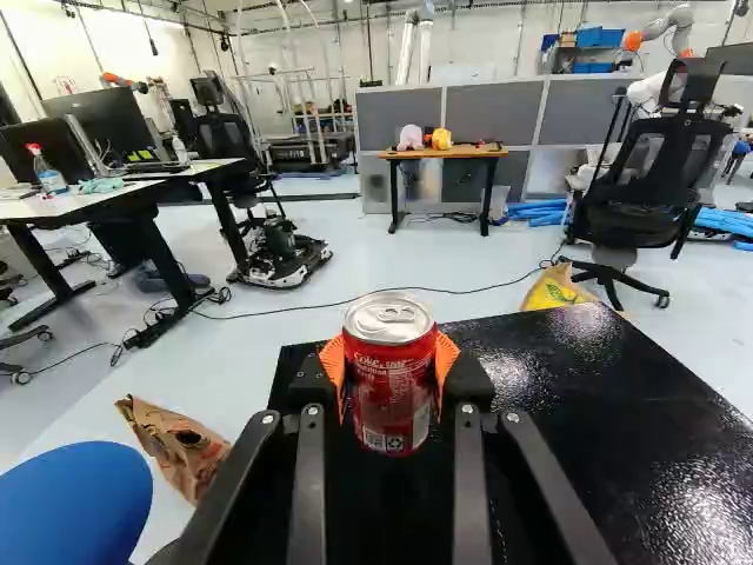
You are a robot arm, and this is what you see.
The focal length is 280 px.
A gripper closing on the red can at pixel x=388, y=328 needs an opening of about 0.045m.
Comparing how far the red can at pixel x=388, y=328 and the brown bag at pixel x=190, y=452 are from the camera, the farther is the brown bag.
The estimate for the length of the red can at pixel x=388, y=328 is 0.114m.
